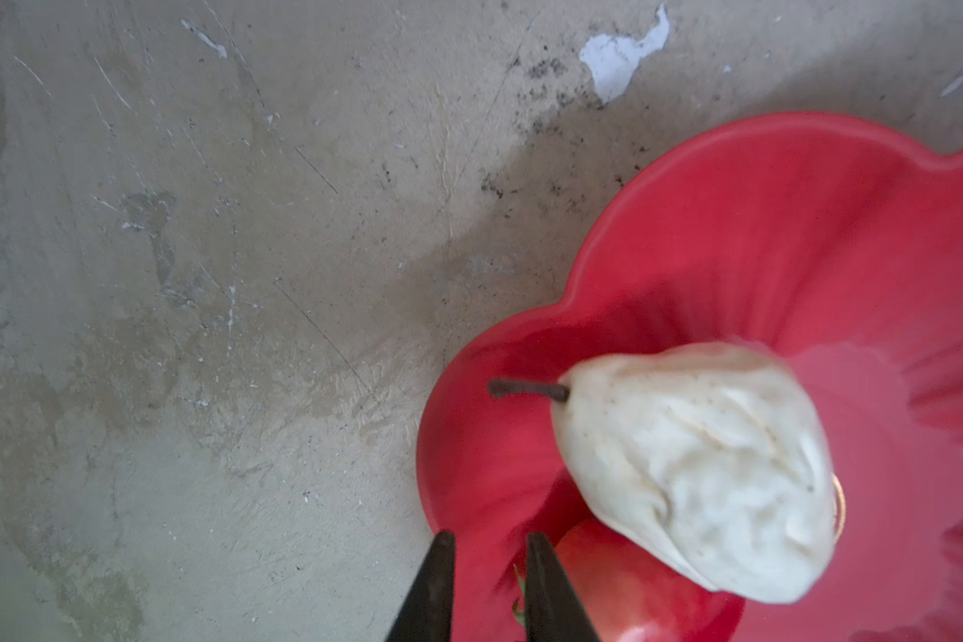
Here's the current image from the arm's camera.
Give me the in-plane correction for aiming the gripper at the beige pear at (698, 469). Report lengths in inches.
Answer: 2.0 inches to the right, 0.8 inches up.
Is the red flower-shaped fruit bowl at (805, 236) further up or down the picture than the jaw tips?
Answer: Up.
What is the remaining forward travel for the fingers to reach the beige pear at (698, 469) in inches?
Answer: About 0.3 inches.
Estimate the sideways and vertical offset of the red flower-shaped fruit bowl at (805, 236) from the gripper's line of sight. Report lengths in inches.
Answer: 3.5 inches to the right, 2.5 inches up.
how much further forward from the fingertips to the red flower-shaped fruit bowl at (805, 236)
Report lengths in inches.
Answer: About 1.8 inches.
